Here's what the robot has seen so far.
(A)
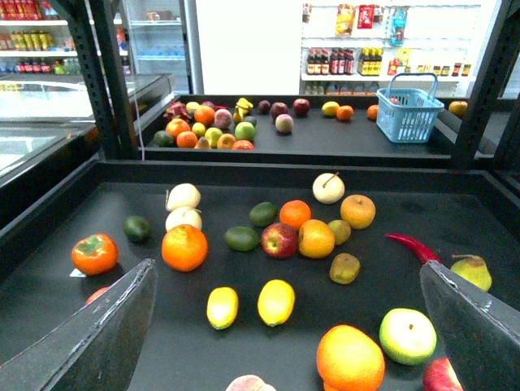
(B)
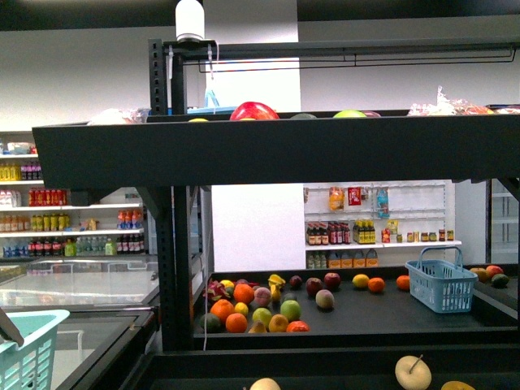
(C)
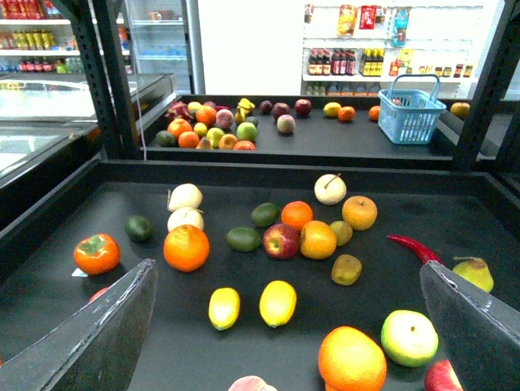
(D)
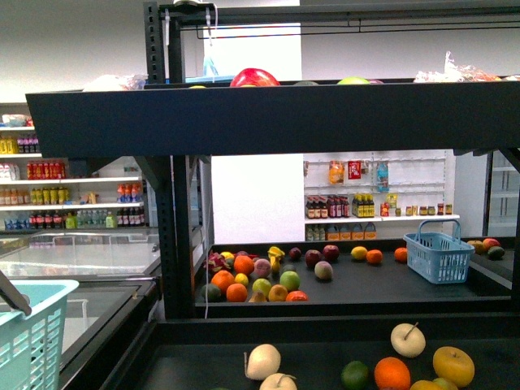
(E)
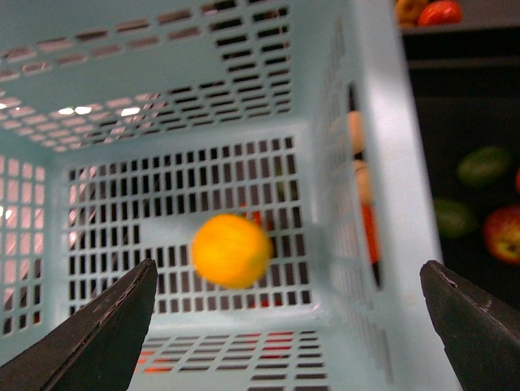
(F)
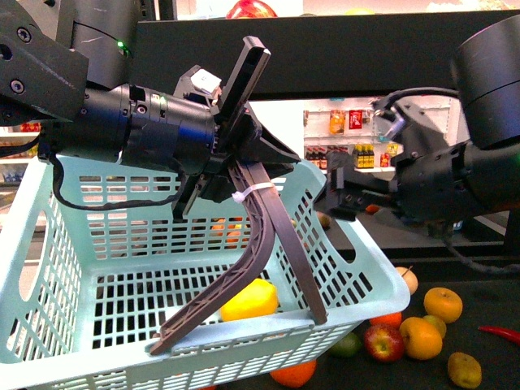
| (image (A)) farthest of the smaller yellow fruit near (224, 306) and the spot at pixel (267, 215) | spot at pixel (267, 215) |
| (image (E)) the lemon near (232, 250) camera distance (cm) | 28.2 |
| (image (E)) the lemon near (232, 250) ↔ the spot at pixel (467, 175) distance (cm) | 44.6 |
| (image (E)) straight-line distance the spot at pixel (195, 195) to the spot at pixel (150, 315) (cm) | 28.1 |
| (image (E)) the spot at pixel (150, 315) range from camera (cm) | 9.3 |
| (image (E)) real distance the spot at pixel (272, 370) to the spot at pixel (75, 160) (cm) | 31.5 |
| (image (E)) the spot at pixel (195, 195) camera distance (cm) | 36.8 |
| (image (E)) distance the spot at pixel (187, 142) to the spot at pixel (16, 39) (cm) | 17.8 |
